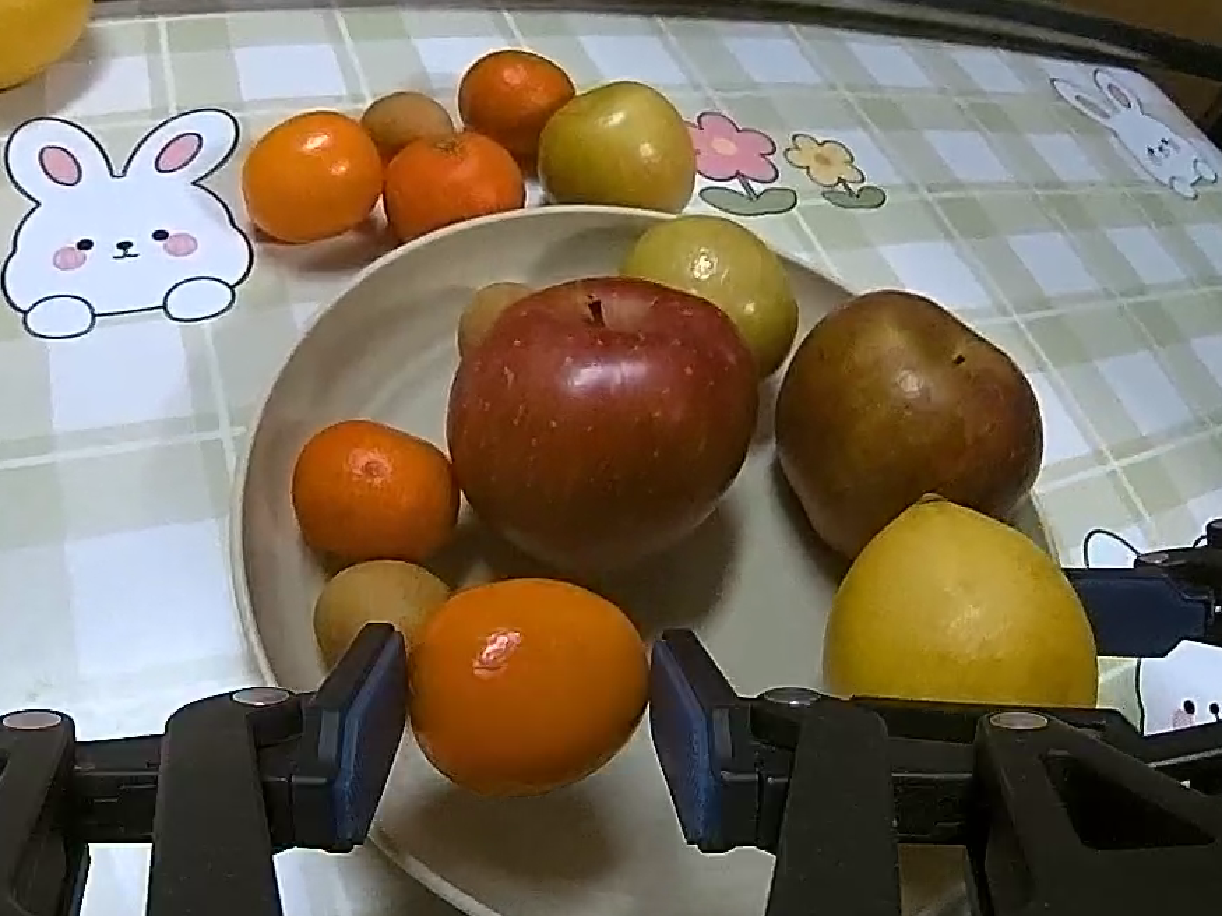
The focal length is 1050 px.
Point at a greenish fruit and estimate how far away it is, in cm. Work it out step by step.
Pixel: (616, 147)
Edges: (540, 137), (694, 151)
Apparent span = √((694 − 540)² + (151 − 137)²) = 155 px
Physical span ≈ 4.5 cm
Depth = focal length × physical span ÷ apparent span = 1050 × 4.5 ÷ 155 = 30.5 cm
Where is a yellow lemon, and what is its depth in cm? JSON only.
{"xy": [6, 4], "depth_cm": 27.1}
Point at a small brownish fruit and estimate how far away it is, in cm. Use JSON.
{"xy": [407, 119], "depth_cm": 29.7}
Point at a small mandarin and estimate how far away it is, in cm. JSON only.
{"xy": [376, 489], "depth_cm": 19.8}
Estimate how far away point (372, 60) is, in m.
0.348
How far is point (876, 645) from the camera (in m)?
0.182
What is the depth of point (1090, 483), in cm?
29.5
